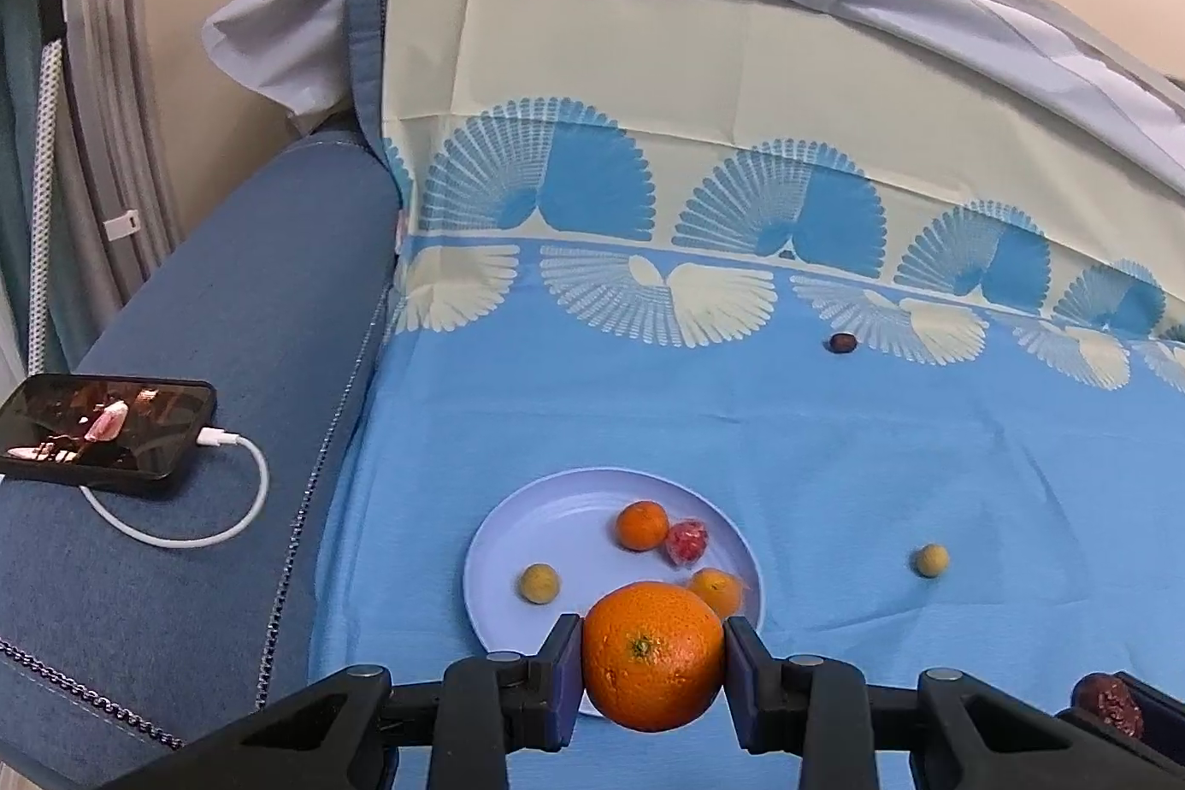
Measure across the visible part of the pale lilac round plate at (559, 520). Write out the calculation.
Real size ≈ 19.6 cm
Opposite edges: (464, 571), (745, 542)
Apparent size = √((745 − 464)² + (571 − 542)²) = 282 px
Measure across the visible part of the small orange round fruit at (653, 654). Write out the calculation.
Real size ≈ 3.4 cm
Opposite edges: (653, 581), (653, 731)
Apparent size = 731 − 581 = 150 px
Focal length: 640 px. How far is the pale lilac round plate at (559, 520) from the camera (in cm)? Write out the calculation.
Distance = focal length × real size / apparent size = 640 × 19.6 / 282 = 44.5 cm
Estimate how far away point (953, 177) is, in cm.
69.2
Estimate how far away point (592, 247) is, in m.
0.696
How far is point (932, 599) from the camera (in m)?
0.453
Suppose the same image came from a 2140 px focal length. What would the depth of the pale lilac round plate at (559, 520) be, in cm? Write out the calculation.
Distance = focal length × real size / apparent size = 2140 × 19.6 / 282 = 148.7 cm
